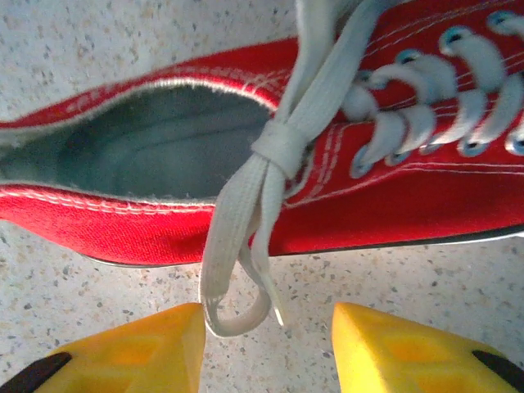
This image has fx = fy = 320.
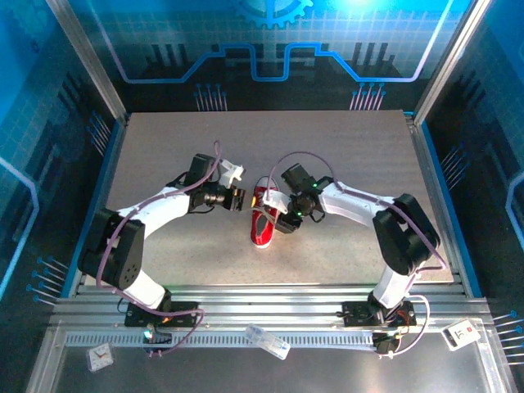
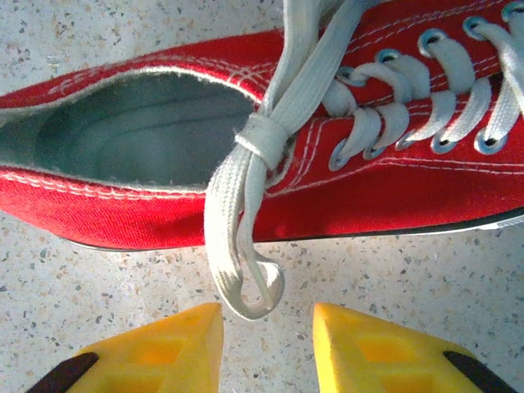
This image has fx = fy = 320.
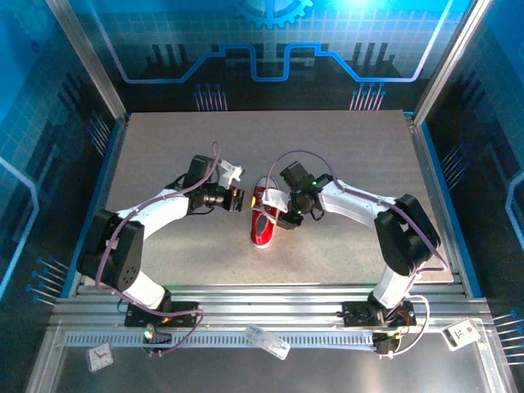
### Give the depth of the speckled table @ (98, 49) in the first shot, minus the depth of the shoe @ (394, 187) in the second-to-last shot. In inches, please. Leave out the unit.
1.5

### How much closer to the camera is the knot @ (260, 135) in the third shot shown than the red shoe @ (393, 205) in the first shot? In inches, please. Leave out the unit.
1.3

